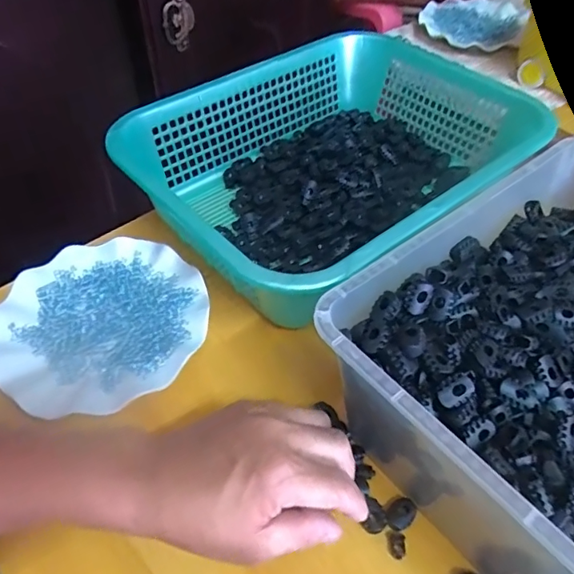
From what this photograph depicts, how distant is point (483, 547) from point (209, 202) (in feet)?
1.367

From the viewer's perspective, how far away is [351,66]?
0.652 m

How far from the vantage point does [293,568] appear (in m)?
0.332

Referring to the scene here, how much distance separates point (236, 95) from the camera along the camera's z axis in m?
0.574

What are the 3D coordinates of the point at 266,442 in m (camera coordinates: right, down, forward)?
(-0.011, 0.086, 0.281)

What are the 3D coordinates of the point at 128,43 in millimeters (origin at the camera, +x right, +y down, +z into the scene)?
(-229, -351, 731)

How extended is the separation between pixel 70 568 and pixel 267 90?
51.0 cm

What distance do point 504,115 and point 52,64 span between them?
59.5 cm

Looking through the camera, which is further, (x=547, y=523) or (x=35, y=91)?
(x=35, y=91)

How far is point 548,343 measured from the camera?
0.351m

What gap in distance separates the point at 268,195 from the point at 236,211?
0.129 ft

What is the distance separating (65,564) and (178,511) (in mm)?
130

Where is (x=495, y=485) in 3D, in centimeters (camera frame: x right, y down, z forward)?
(9.4, 8.9, 23.1)

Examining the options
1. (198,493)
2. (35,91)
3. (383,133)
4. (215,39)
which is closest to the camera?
(198,493)

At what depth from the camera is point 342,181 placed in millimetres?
566

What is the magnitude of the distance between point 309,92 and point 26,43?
38.3 centimetres

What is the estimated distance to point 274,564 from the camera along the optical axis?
33.0 cm

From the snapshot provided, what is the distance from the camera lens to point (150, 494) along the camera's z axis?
0.275 meters

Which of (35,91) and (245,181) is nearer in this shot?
(245,181)

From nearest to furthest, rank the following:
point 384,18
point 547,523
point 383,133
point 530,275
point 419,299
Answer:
point 547,523 < point 419,299 < point 530,275 < point 383,133 < point 384,18

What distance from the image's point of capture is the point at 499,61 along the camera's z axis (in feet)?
2.667

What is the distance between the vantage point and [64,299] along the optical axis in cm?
46.1
